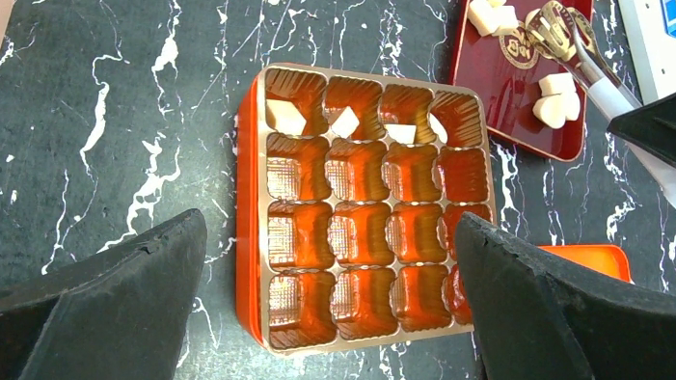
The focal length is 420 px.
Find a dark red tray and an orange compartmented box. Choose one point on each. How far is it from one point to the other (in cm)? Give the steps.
Dark red tray: pixel (503, 81), depth ≈ 42.4 cm
Orange compartmented box: pixel (381, 273), depth ≈ 28.9 cm
Difference across the image ≈ 21.5 cm
Depth difference = 42.4 - 28.9 = 13.5 cm
Total distance = sqrt(difference across the image^2 + depth difference^2) = sqrt(21.5^2 + 13.5^2) = 25.4 cm
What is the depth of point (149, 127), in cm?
28.9
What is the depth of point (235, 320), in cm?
29.1
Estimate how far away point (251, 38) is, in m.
0.328
